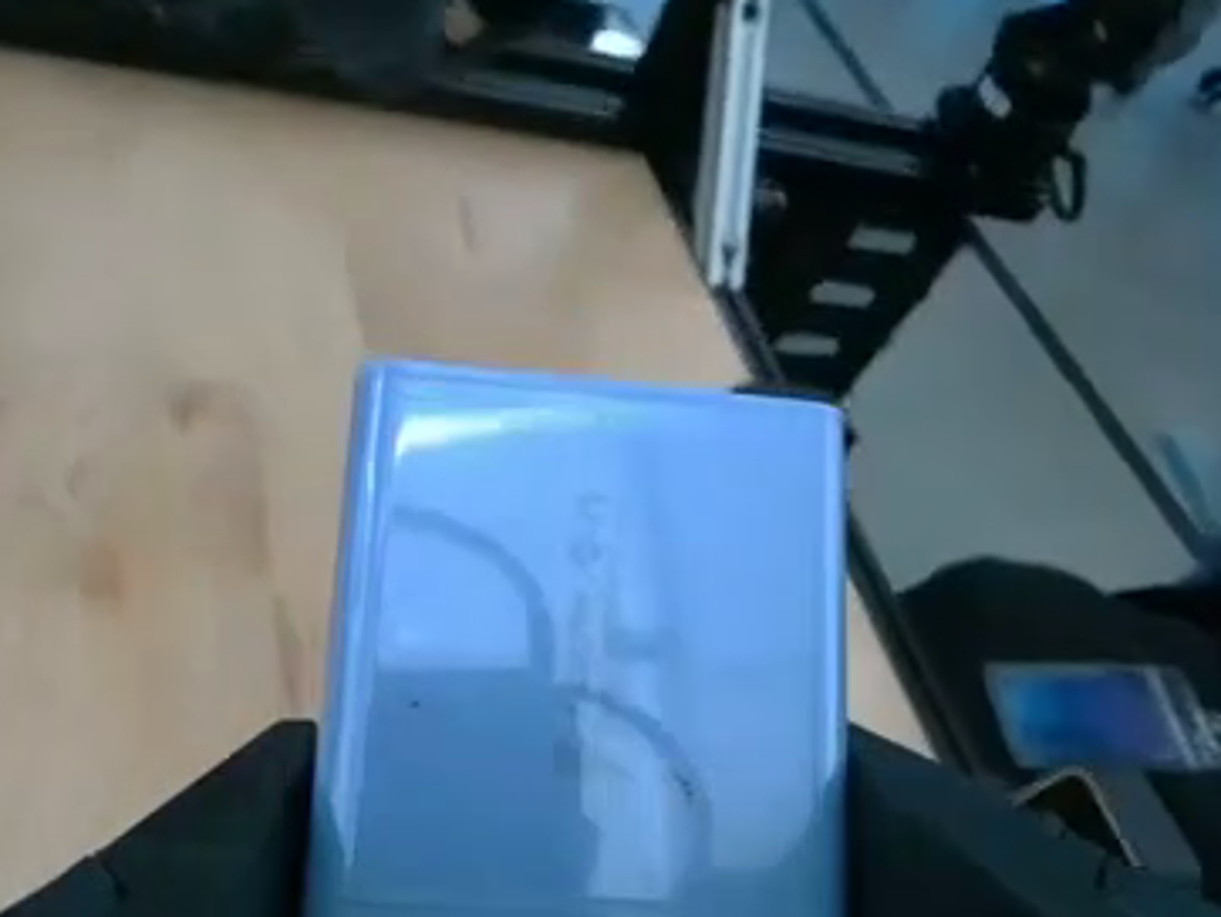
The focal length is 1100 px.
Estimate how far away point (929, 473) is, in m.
2.05
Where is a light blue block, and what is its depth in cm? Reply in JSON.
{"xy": [575, 827], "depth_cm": 9.0}
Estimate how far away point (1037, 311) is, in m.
2.53
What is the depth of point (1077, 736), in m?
0.60
